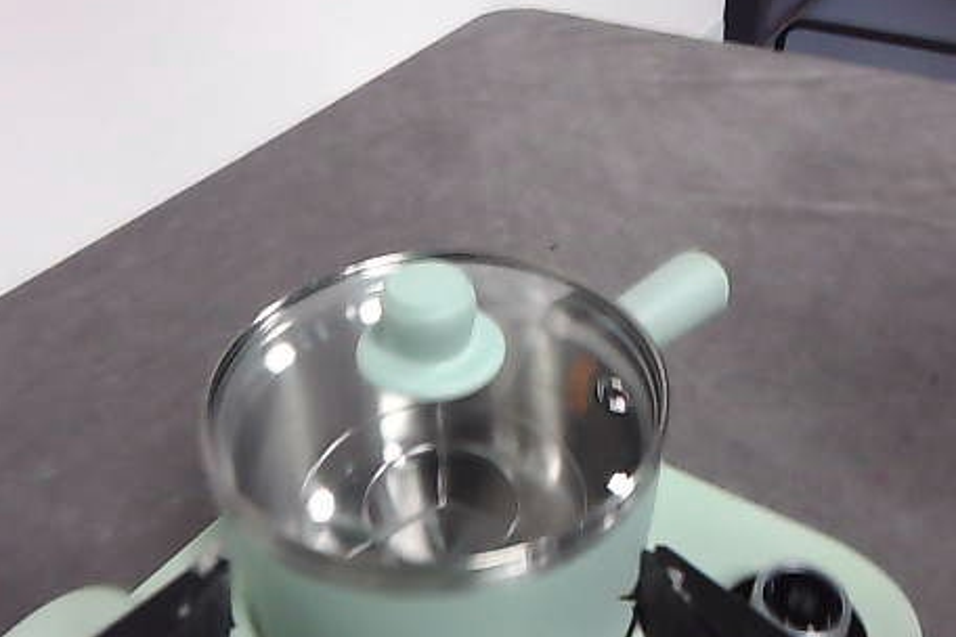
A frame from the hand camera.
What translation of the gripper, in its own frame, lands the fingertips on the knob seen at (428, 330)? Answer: left by 0.3 cm, down by 2.6 cm, forward by 17.4 cm
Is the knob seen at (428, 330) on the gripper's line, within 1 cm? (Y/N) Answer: N
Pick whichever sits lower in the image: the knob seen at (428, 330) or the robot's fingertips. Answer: the robot's fingertips
